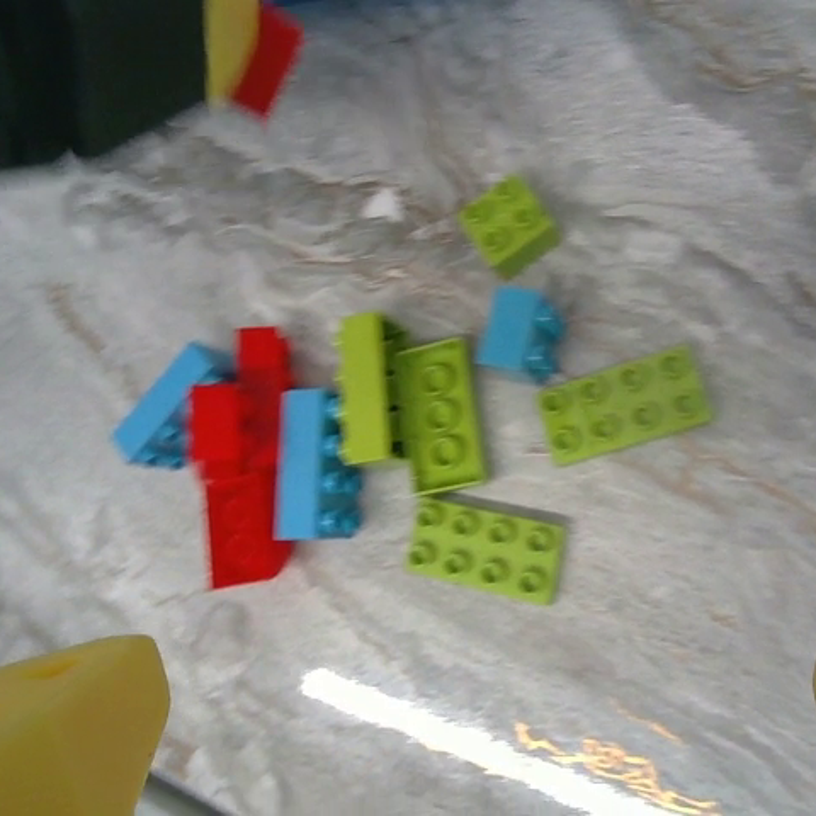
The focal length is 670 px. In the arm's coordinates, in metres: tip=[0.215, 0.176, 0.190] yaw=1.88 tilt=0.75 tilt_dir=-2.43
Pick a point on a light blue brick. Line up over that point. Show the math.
Light blue brick: at (524, 330)
Going straight down, the gripper lands at: (647, 598)
Gap right in the image ≈ -0.034 m
Gap up in the image ≈ 0.102 m
Image right, in the arm's axes = (cos(yaw), sin(yaw)) = (cos(1.88), sin(1.88)) = (-0.304, 0.953)
Image up, in the arm's axes = (-sin(yaw), cos(yaw)) = (-0.953, -0.304)
Move = gap right × image right + gap up × image up = -0.034 × (-0.304, 0.953) + 0.102 × (-0.953, -0.304) = (-0.087, -0.063) m
Target = tip + move = (0.215, 0.176) + (-0.087, -0.063) = (0.128, 0.113) m
Distance to move = √((-0.087)² + (-0.063)²) = 0.107 m
Lined up before the move (within 0.02 m)? 0.107 ≥ 0.02, so no
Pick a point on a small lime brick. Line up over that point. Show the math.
Small lime brick: at (509, 225)
Going straight down, the gripper lands at: (647, 598)
Gap right in the image ≈ -0.042 m
Gap up in the image ≈ 0.154 m
Image right, in the arm's axes = (cos(yaw), sin(yaw)) = (cos(1.88), sin(1.88)) = (-0.304, 0.953)
Image up, in the arm's axes = (-sin(yaw), cos(yaw)) = (-0.953, -0.304)
Move = gap right × image right + gap up × image up = -0.042 × (-0.304, 0.953) + 0.154 × (-0.953, -0.304) = (-0.134, -0.087) m
Target = tip + move = (0.215, 0.176) + (-0.134, -0.087) = (0.081, 0.089) m
Distance to move = √((-0.134)² + (-0.087)²) = 0.160 m
Lined up before the move (within 0.02 m)? 0.160 ≥ 0.02, so no
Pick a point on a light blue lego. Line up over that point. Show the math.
Light blue lego: at (317, 505)
Going straight down, the gripper lands at: (647, 598)
Gap right in the image ≈ -0.126 m
Gap up in the image ≈ 0.039 m
Image right, in the arm's axes = (cos(yaw), sin(yaw)) = (cos(1.88), sin(1.88)) = (-0.304, 0.953)
Image up, in the arm's axes = (-sin(yaw), cos(yaw)) = (-0.953, -0.304)
Move = gap right × image right + gap up × image up = -0.126 × (-0.304, 0.953) + 0.039 × (-0.953, -0.304) = (0.001, -0.132) m
Target = tip + move = (0.215, 0.176) + (0.001, -0.132) = (0.216, 0.044) m
Distance to move = √(0.001² + (-0.132)²) = 0.132 m
Lined up before the move (within 0.02 m)? 0.132 ≥ 0.02, so no
